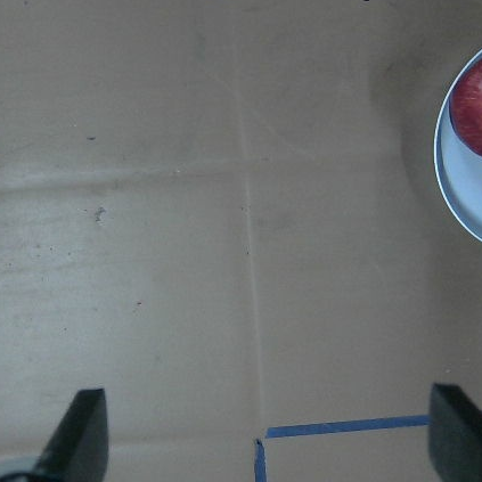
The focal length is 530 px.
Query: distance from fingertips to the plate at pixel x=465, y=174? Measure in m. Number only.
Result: 0.327
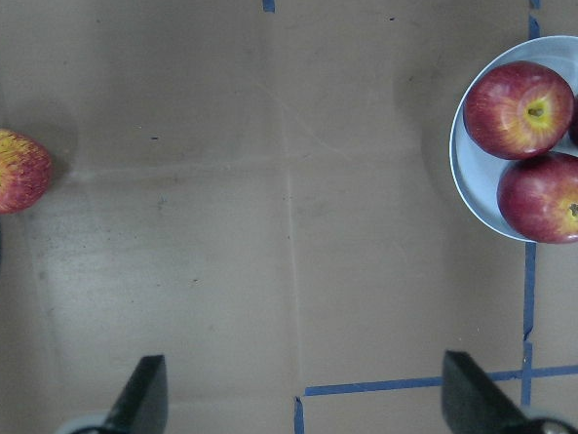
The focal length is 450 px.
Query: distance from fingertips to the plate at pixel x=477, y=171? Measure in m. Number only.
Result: 0.327
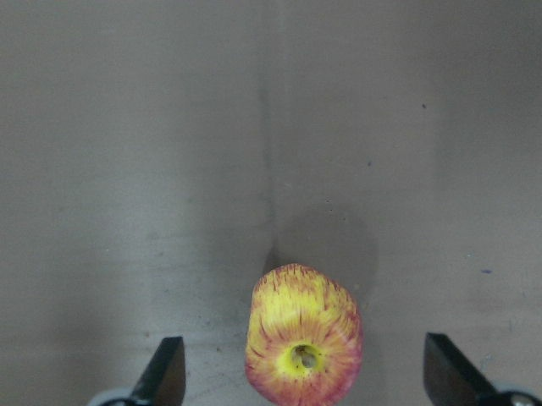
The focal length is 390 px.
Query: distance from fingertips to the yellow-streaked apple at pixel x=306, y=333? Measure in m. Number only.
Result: 0.028
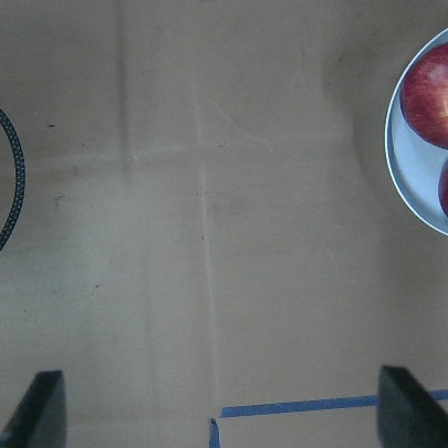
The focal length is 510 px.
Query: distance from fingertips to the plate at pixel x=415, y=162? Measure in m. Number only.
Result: 0.327
